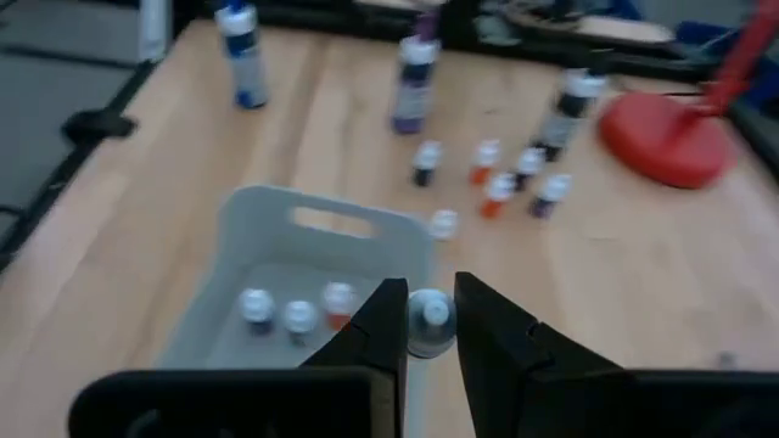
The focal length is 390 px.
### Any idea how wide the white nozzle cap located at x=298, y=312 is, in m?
0.021

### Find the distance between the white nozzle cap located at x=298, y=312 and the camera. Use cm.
25.8

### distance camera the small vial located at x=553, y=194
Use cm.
34.7

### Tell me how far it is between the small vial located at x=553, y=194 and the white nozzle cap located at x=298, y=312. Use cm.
23.8

